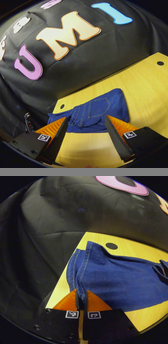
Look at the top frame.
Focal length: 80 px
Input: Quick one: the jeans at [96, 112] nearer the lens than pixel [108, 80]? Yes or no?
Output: yes
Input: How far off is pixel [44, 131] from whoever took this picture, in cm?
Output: 7.9 centimetres
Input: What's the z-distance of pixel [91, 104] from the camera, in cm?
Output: 38.9 centimetres
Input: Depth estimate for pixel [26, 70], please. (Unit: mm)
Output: 516 millimetres
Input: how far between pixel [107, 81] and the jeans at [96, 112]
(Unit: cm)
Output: 28.4 centimetres
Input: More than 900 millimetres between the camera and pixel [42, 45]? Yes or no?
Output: no
